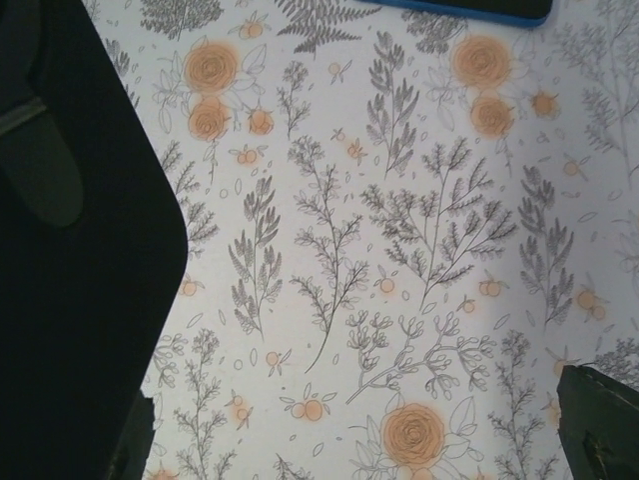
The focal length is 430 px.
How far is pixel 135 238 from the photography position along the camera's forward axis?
81mm

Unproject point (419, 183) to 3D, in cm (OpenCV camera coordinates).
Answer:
(6.9, -3.9, 29.1)

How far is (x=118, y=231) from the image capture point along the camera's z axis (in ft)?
0.25

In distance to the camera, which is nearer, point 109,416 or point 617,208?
point 109,416

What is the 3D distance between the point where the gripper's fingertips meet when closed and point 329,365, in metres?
0.19

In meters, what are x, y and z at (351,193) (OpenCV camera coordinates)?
(0.023, -0.032, 0.295)

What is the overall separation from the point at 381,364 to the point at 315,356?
4.4 centimetres

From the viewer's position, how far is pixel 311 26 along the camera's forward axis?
0.32 meters

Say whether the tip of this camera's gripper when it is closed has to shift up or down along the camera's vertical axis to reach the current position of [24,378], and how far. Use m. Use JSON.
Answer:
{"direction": "up", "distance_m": 0.018}

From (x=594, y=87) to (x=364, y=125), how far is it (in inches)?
6.44

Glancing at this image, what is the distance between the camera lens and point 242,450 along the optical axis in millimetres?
277

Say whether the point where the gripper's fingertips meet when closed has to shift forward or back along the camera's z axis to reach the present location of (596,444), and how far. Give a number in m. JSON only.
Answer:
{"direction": "back", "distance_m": 0.018}

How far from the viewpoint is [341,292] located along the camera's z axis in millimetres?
285

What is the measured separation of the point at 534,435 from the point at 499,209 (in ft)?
0.48

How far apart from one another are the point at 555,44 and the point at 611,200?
0.388 ft

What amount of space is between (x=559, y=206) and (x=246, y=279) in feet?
0.71

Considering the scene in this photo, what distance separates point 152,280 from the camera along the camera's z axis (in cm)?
8.4

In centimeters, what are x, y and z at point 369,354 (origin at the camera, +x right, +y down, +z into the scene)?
(3.3, 7.4, 27.7)

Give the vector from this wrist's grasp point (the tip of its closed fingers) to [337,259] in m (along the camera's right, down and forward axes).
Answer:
(0.005, -0.022, 0.194)

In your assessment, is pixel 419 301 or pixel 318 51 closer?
pixel 419 301

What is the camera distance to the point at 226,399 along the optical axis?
284mm

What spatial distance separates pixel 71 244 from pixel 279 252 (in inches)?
9.10

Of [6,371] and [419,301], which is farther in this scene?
[419,301]

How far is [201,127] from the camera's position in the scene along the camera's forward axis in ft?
1.03

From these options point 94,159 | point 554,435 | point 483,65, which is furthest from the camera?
point 483,65

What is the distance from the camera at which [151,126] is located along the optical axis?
1.044 feet

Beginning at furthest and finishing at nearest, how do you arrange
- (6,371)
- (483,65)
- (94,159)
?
(483,65), (94,159), (6,371)
